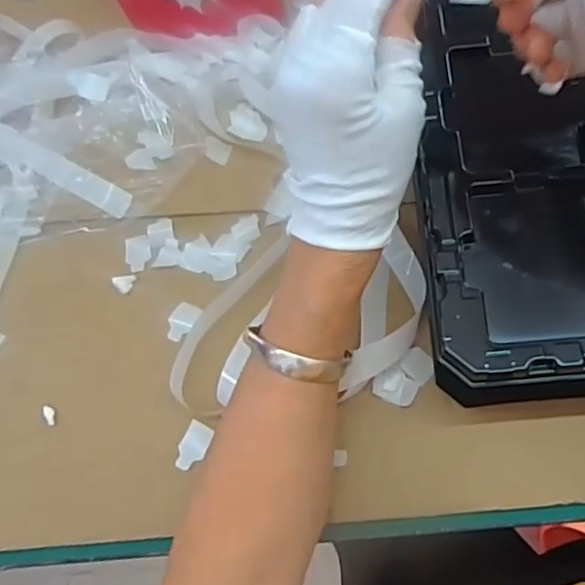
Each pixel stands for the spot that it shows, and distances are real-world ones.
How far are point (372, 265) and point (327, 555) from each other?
0.381 meters

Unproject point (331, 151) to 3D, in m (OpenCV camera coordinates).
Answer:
(0.020, -0.067, 0.275)

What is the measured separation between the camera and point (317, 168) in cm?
28.6

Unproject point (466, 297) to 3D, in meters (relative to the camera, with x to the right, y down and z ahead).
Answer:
(0.095, 0.002, 0.312)

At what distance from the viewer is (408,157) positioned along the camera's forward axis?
28.9cm

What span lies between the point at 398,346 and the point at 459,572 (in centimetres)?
30.9

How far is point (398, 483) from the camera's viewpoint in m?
0.366

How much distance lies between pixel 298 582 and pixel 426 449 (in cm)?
10.2

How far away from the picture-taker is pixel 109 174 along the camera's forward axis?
46.5 cm

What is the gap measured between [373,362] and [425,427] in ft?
0.169

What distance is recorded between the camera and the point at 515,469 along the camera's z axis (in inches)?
13.96

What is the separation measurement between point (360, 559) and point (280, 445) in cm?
33.4

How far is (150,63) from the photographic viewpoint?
1.640 ft

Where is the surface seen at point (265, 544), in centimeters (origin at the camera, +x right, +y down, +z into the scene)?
(-1.0, 12.3, 31.7)

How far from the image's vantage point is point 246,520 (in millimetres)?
311

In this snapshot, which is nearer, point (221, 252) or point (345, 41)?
point (345, 41)

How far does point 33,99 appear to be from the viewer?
0.483 meters

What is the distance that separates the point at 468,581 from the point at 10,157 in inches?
20.88

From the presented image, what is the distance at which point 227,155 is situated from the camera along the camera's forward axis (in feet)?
1.522
